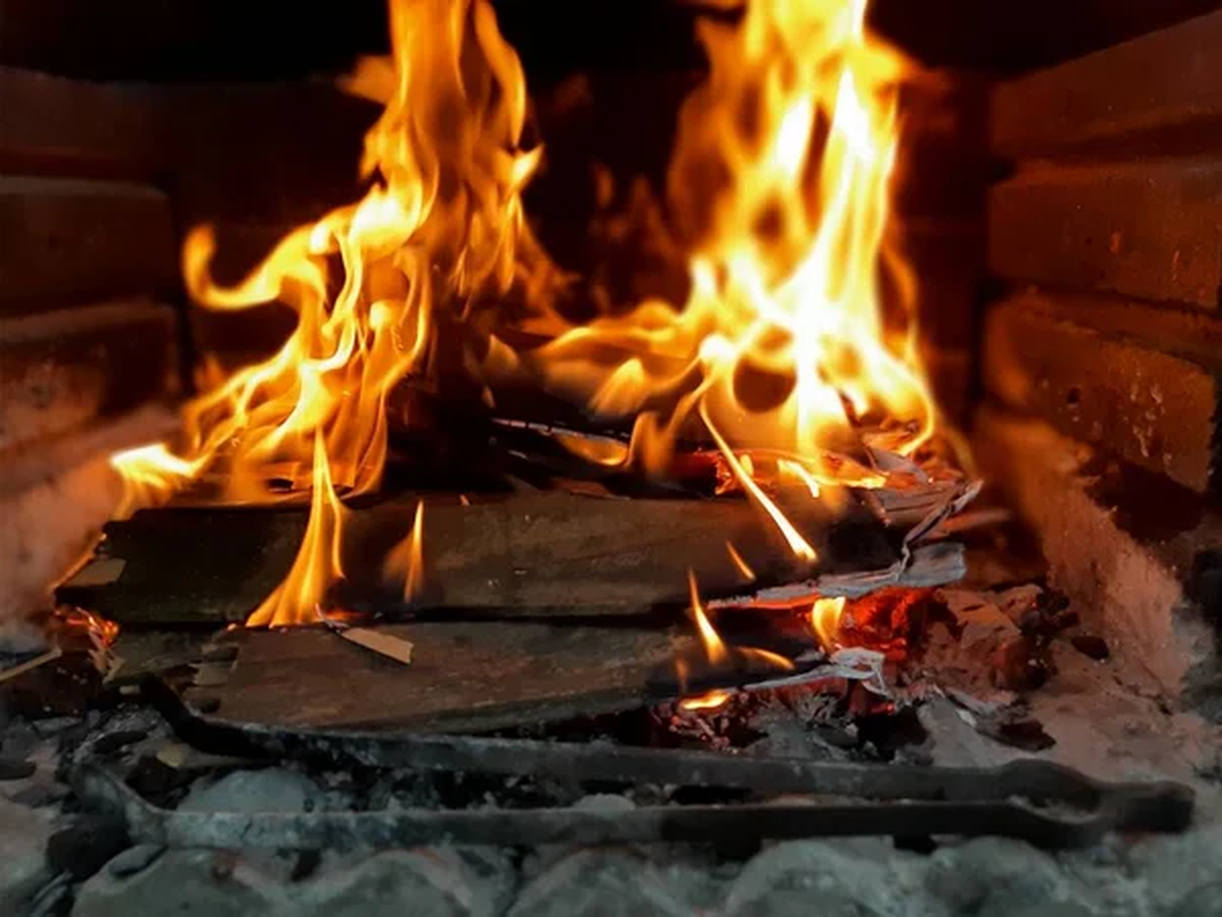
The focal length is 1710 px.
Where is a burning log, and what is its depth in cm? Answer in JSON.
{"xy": [481, 555], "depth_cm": 75.5}
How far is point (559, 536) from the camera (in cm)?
76.0
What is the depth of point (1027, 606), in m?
0.813
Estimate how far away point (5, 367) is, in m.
0.828
